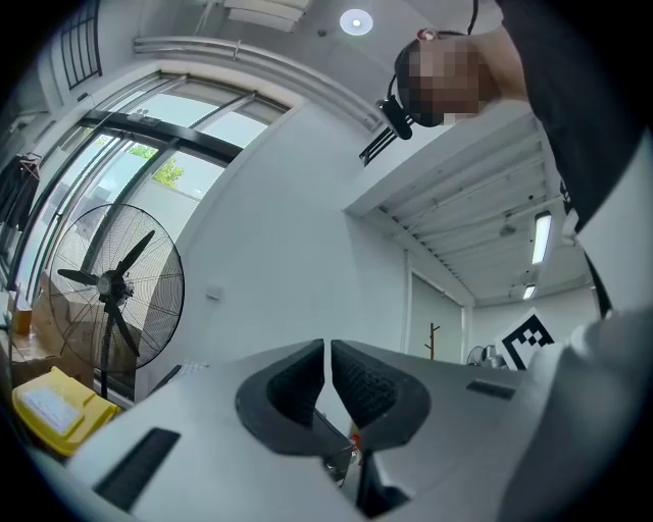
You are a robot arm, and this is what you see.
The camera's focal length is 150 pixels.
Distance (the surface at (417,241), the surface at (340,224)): 5.1 feet.
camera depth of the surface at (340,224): 5.4 feet.
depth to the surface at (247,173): 4.0 feet.
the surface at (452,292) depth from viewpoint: 9.8 feet.
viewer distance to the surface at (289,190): 4.6 feet.
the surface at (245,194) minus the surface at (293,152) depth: -1.3 feet.
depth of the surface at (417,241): 7.7 feet.
